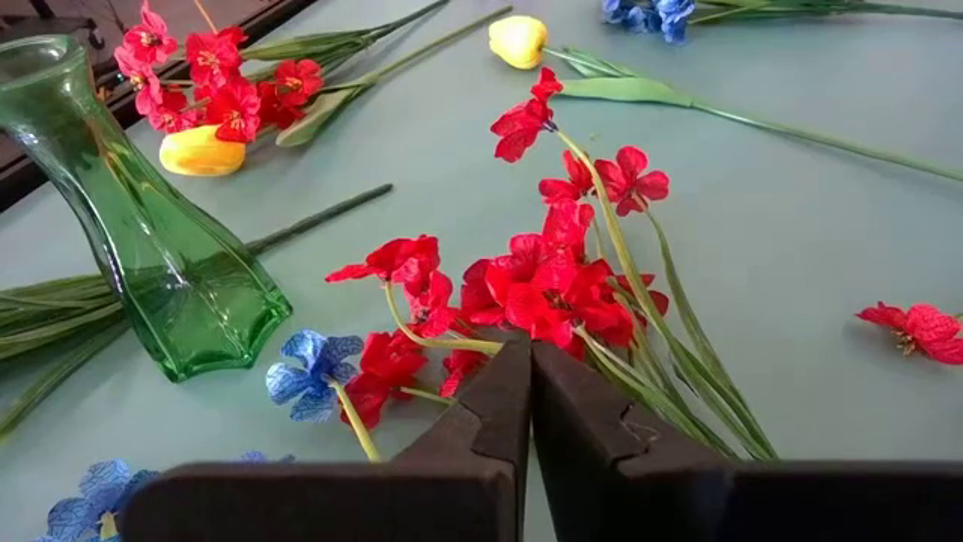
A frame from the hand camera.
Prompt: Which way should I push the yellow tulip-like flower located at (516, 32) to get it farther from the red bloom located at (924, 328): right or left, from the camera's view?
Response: Left.

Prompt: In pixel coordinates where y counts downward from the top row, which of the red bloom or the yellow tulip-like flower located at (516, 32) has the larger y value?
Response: The red bloom.

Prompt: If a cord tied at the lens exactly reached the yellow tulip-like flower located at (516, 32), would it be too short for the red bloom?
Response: No.

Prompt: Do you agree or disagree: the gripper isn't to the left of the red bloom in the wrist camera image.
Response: Disagree.

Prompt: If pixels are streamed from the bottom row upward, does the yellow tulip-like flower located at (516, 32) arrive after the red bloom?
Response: Yes.

